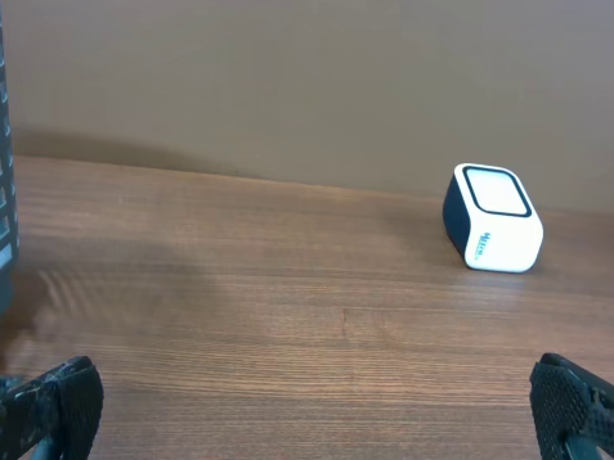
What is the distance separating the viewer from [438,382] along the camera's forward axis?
320 mm

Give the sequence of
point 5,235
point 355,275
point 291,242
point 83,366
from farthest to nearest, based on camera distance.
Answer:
point 291,242 → point 355,275 → point 5,235 → point 83,366

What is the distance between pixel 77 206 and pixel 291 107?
11.57 inches

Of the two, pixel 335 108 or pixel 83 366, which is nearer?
pixel 83 366

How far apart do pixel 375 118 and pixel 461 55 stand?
0.450ft

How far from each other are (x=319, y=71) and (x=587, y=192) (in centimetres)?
46.7

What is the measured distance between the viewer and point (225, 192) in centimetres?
56.7

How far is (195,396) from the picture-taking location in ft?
0.94

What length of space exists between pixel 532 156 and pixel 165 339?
57.0 cm

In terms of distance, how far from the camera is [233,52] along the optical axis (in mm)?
535

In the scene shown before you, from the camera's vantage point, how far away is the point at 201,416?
0.898ft

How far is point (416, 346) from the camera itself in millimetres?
351

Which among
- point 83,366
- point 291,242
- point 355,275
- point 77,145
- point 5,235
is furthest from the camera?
point 77,145

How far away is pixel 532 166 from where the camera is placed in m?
0.62

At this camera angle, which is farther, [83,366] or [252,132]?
[252,132]

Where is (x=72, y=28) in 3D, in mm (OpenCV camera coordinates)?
(-287, -247, 516)

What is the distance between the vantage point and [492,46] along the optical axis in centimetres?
53.8

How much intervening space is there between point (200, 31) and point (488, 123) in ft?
1.35

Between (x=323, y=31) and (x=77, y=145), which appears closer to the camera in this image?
(x=323, y=31)

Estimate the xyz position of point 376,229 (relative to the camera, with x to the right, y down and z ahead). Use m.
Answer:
(0.088, -0.001, 0.522)

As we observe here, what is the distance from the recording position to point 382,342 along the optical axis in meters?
0.35

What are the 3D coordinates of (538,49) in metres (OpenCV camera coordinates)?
(0.307, -0.239, 0.540)

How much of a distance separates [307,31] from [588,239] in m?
0.47
